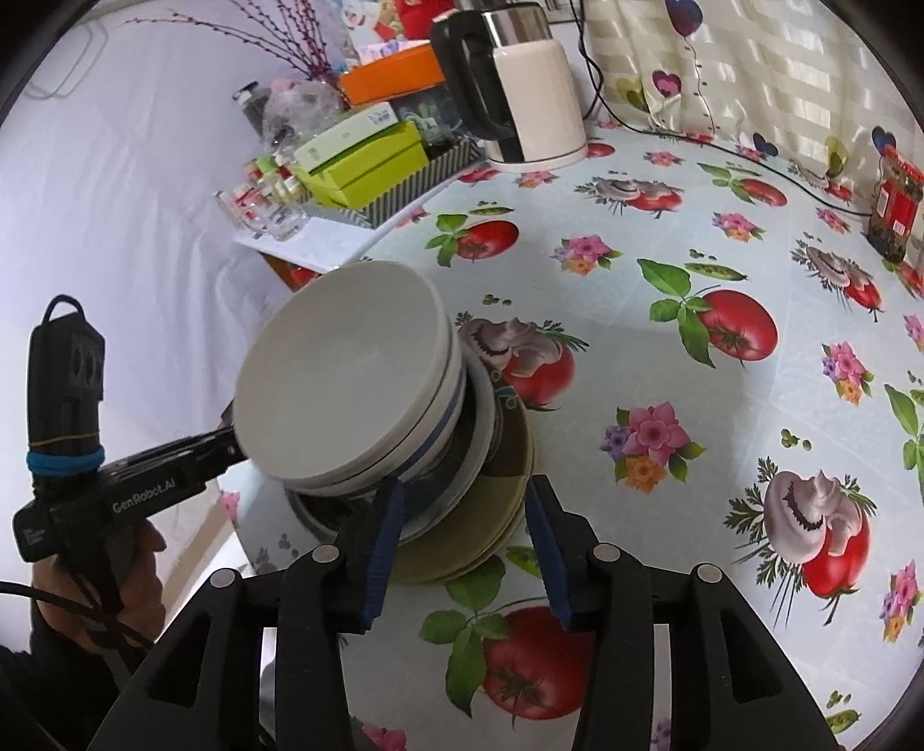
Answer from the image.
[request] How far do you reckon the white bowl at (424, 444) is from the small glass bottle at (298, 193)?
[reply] 72.1cm
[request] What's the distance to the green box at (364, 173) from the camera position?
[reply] 41.7cm
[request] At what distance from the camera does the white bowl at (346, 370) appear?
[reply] 15.4cm
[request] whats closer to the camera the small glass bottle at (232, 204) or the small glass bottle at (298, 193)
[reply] the small glass bottle at (298, 193)
